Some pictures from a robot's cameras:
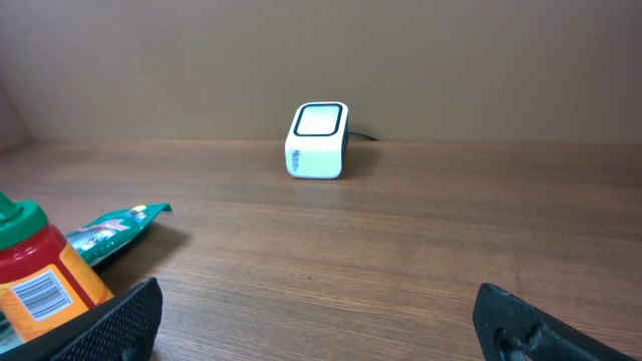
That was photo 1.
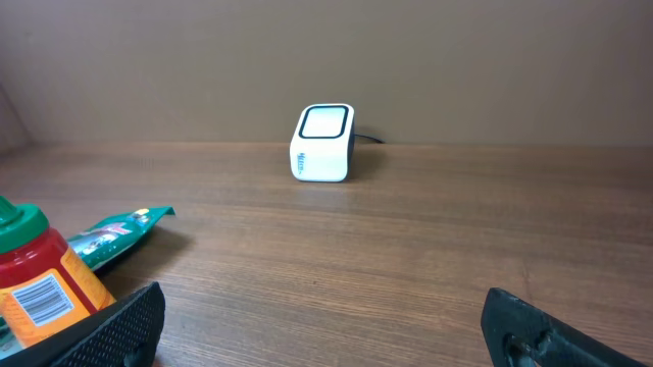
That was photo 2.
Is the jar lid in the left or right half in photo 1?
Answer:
left
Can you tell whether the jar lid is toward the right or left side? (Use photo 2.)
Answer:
left
